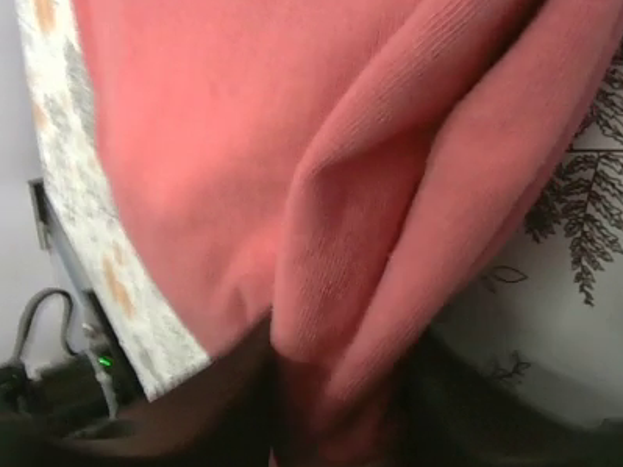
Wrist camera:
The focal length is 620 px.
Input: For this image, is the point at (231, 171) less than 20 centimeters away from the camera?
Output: yes
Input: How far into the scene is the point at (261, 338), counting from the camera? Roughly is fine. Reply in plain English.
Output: Roughly 12 centimeters.
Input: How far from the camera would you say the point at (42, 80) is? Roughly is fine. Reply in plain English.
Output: It's 55 centimeters away.
